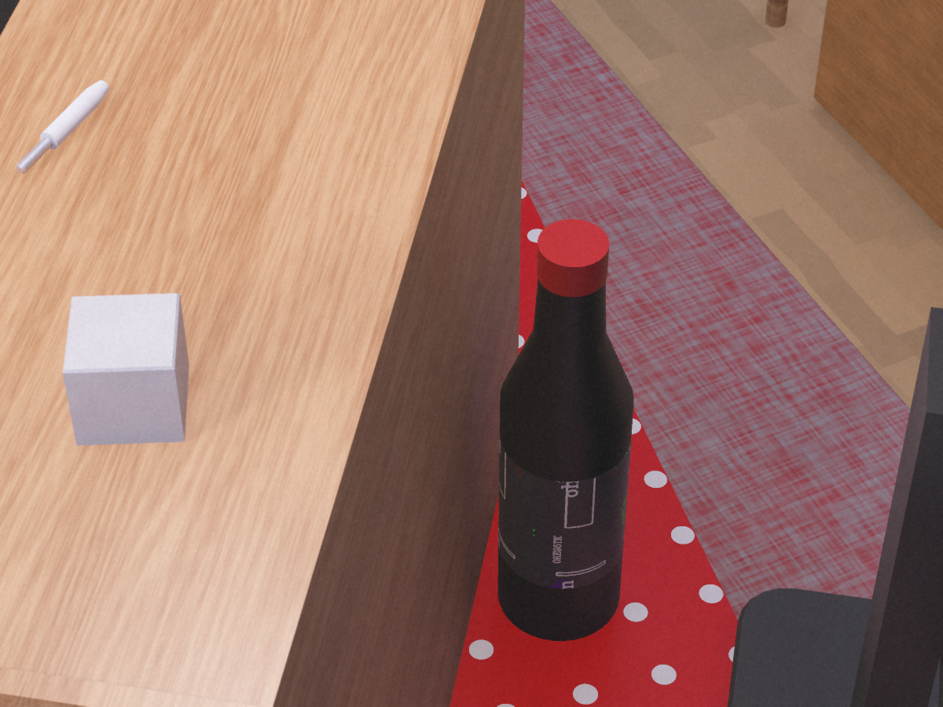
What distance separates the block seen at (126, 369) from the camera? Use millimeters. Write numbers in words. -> Six hundred sixty-three millimetres
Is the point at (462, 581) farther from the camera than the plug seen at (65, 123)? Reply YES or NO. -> YES
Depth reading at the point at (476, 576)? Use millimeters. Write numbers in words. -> One thousand seventy-three millimetres
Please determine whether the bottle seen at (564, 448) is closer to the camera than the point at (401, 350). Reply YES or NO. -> NO
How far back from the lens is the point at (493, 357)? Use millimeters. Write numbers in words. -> One thousand twenty-six millimetres
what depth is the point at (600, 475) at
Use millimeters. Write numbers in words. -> Nine hundred seventy-nine millimetres
